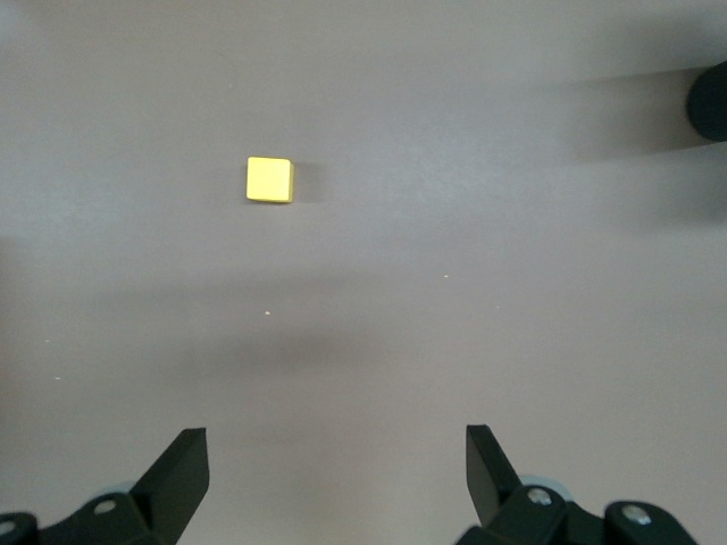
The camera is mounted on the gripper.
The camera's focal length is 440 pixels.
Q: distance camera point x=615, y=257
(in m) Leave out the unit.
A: 0.583
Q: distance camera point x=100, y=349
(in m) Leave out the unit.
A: 0.610
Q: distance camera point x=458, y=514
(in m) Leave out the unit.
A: 0.634
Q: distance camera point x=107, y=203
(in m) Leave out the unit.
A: 0.584
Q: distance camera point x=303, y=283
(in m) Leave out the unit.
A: 0.594
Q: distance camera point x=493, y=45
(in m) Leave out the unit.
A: 0.552
